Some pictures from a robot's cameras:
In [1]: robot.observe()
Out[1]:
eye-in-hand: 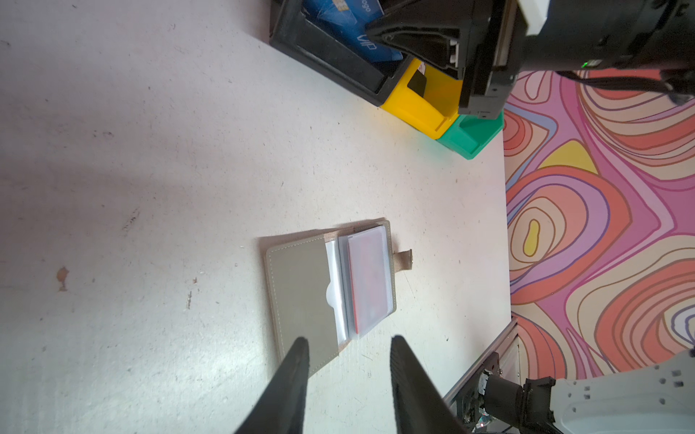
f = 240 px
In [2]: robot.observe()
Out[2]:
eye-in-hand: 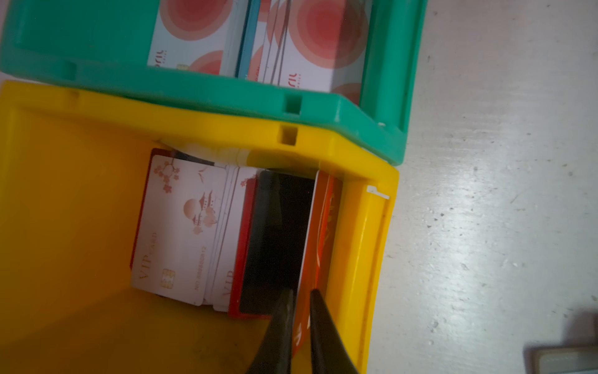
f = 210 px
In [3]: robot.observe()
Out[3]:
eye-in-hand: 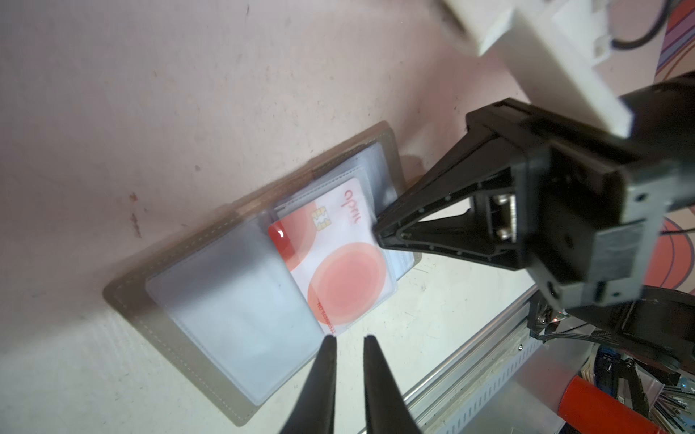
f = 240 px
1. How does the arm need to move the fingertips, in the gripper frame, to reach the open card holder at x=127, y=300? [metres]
0.095 m to the left, 0.009 m up and 0.018 m forward.
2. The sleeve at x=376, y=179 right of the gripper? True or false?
True.
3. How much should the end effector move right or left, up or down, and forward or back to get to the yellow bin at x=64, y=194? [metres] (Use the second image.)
0.117 m to the left, 0.036 m up and 0.032 m forward.
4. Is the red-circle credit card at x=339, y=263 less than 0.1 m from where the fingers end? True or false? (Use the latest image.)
True.
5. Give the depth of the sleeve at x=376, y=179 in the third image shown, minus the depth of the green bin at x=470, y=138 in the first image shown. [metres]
-0.222 m.
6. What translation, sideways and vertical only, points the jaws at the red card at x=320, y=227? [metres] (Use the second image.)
0.012 m to the right and 0.019 m up.
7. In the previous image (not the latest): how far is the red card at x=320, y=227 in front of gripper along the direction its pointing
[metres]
0.028 m.
